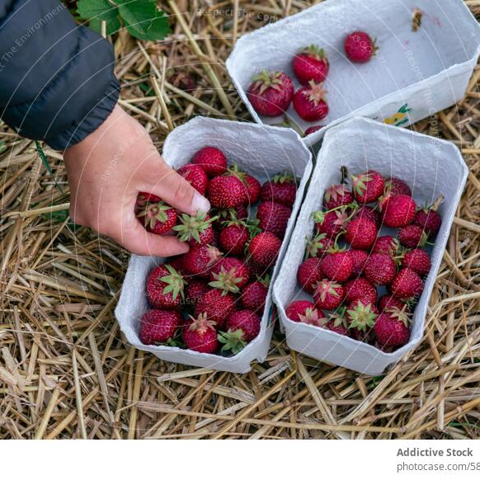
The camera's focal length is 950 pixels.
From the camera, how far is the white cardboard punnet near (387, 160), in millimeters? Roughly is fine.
724 millimeters

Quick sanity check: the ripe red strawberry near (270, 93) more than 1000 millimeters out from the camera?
Nope

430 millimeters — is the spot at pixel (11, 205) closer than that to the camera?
Nope

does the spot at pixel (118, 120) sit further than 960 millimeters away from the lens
Nope

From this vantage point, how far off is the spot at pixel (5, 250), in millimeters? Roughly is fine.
708 millimeters

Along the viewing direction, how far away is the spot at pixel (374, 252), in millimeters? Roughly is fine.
707 millimeters

